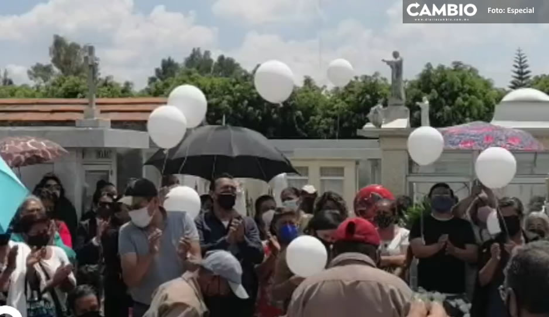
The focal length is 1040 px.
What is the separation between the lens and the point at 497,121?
21.2 m

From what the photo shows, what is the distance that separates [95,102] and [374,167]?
334 inches

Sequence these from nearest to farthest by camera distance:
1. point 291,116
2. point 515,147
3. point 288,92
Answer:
1. point 288,92
2. point 515,147
3. point 291,116

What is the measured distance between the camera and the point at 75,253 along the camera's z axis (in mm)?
8109

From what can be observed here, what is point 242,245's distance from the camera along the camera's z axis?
713 cm

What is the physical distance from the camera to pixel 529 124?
20.3 m

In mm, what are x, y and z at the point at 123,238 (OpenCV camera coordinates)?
(-964, 509, 6617)

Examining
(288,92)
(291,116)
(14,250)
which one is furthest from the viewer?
(291,116)

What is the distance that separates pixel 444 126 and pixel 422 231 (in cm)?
4058

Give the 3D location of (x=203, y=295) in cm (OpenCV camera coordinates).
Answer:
(-37, 72, 545)

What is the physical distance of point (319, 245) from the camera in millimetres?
6246

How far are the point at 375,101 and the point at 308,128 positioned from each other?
3.48 metres

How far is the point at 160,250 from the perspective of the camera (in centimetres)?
664

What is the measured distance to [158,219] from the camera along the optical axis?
21.8 ft

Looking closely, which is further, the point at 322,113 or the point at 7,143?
the point at 322,113

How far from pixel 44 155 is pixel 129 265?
524 cm

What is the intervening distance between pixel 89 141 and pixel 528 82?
51.9m

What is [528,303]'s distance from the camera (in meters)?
3.02

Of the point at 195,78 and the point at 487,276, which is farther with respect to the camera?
the point at 195,78

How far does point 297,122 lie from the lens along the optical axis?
5038cm

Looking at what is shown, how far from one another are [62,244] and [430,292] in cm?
269

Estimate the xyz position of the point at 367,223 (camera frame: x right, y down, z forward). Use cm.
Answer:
(42, 30, 470)
